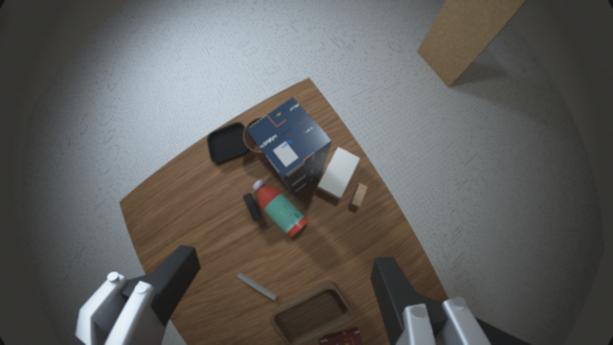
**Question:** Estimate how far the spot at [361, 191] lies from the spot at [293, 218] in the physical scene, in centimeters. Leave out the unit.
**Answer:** 17

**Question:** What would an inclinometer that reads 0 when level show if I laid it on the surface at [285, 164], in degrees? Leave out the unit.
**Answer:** 0

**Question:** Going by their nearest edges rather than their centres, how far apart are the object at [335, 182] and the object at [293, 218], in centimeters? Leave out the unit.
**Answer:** 7

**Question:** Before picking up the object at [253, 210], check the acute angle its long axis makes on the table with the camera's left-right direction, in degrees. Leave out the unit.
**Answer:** 64

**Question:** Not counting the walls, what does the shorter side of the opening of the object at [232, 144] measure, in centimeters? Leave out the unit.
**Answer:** 8

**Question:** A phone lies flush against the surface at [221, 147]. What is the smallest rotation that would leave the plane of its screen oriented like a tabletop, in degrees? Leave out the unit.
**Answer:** 0

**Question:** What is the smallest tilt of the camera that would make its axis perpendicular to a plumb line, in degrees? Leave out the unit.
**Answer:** 78

